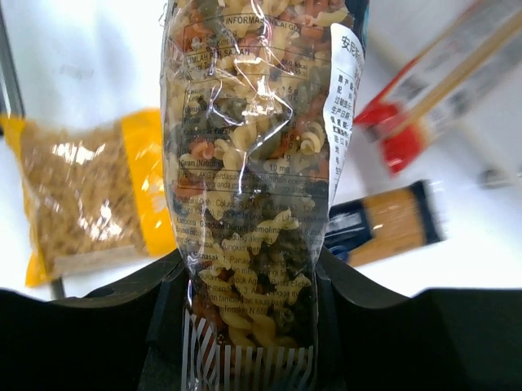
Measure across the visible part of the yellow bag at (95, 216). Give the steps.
Actual span: about 15.2 cm
Opposite edges: (82, 131), (104, 267)
Apparent span = sqrt((104 - 82)^2 + (267 - 131)^2) = 138 px
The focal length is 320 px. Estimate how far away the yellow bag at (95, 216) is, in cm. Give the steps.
Depth = focal length * actual span / apparent span = 320 * 15.2 / 138 = 35.2 cm
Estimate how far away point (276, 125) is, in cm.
9.0
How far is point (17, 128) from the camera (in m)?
0.325
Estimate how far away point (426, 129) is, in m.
0.316
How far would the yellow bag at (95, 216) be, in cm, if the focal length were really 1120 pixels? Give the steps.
Depth = focal length * actual span / apparent span = 1120 * 15.2 / 138 = 123.4 cm
